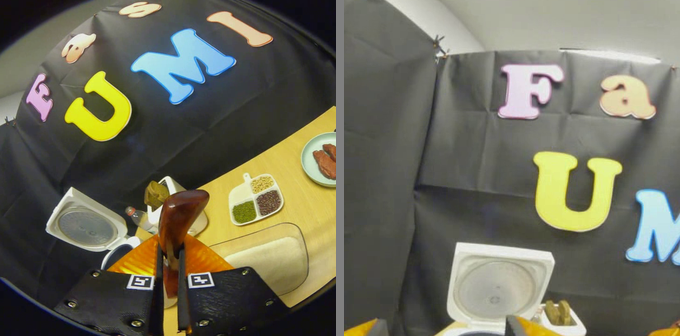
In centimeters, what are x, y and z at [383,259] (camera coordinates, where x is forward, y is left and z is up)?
(94.8, 53.5, -43.2)

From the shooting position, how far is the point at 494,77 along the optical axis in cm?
133.1

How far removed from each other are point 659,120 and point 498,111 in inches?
30.72

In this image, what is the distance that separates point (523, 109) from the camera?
1.241 metres

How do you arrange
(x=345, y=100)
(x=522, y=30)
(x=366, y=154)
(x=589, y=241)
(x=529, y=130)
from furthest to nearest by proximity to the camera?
(x=522, y=30)
(x=529, y=130)
(x=589, y=241)
(x=366, y=154)
(x=345, y=100)

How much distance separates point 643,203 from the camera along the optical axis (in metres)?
1.003

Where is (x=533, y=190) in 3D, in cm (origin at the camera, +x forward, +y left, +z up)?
(111.4, -9.4, -10.6)

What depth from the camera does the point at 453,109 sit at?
1314 mm

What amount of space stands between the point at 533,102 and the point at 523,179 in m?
0.433

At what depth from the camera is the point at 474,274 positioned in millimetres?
606

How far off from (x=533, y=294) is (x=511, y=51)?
135.0cm

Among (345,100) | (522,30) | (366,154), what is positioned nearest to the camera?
(345,100)

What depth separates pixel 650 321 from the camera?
85.9 centimetres

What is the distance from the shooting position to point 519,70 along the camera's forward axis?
1.305 metres

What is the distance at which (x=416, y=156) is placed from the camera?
3.928 ft

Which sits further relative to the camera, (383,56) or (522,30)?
(522,30)

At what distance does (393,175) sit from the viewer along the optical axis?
41.17 inches

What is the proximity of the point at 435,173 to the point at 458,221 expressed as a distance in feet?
0.946

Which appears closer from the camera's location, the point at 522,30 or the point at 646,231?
the point at 646,231

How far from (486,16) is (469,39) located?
448 millimetres

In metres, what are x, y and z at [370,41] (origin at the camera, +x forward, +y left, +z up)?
(0.871, 0.529, 0.635)

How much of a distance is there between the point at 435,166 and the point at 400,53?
2.195 ft
